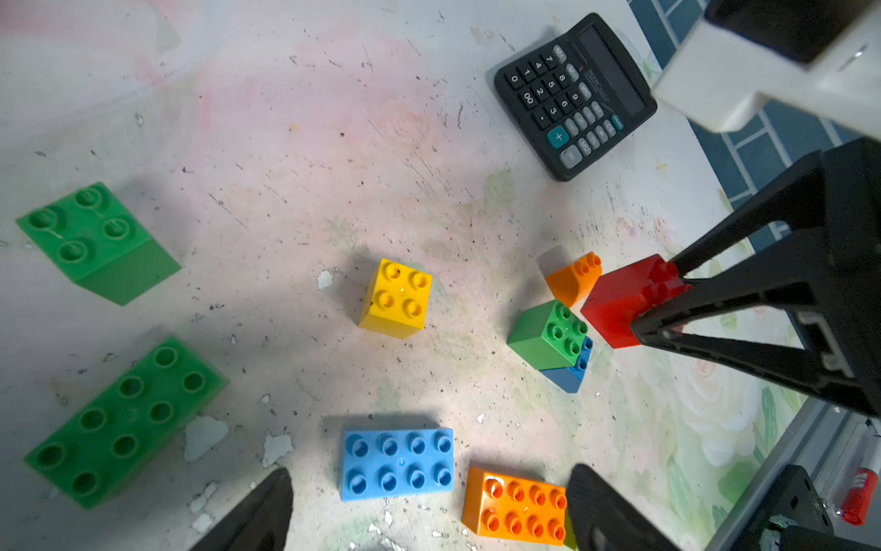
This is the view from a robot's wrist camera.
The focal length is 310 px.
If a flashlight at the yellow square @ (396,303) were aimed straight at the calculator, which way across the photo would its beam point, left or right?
right

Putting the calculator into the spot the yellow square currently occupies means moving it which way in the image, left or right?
left

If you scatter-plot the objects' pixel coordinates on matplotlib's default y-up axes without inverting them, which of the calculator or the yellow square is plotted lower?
the calculator

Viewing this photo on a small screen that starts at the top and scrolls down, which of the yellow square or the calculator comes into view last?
the yellow square

